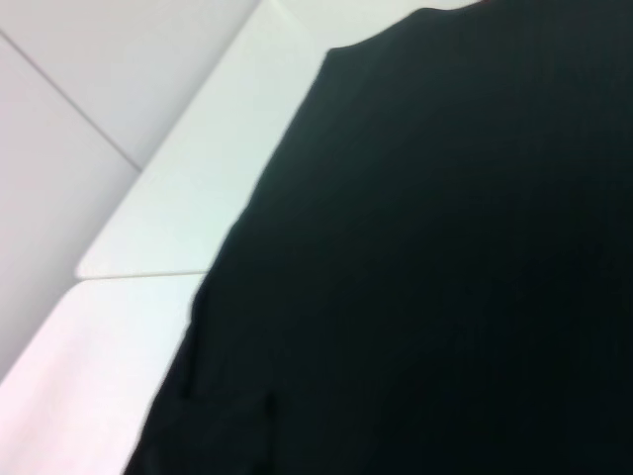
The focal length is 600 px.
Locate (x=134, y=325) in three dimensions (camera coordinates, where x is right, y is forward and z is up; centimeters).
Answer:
(-16.8, 53.8, -7.7)

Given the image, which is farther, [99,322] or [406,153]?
[99,322]

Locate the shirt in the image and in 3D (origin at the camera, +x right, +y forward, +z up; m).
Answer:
(445, 248), at (0.079, 0.385, -0.006)

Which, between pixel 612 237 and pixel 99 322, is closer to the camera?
pixel 612 237

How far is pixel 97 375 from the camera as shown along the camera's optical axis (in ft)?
1.692

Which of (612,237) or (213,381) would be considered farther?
(213,381)

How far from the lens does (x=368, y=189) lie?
47.3 cm

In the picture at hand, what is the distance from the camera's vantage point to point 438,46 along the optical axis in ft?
1.839

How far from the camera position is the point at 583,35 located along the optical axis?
0.452m

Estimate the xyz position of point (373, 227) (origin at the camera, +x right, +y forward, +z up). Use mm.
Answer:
(37, 439, 9)

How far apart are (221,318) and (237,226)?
0.347ft

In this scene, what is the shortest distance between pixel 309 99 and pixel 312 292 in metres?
0.279

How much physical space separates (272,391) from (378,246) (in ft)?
0.401

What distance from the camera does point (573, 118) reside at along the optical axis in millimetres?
400

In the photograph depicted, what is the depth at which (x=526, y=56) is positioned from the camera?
1.553ft

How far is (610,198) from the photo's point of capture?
341 millimetres

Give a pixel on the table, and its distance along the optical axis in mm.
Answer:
(179, 198), 656 mm

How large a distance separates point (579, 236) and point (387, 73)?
302mm

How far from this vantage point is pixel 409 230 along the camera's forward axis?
1.364 feet
